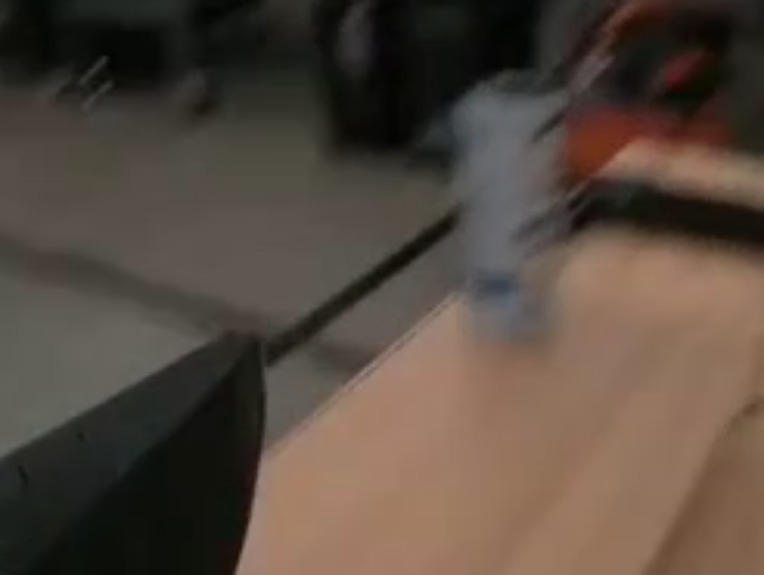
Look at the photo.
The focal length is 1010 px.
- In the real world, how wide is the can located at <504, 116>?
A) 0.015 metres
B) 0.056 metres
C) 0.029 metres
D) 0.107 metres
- B
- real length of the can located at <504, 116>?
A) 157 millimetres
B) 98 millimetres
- A
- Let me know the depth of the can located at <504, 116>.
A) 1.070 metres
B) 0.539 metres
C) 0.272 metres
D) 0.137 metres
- B
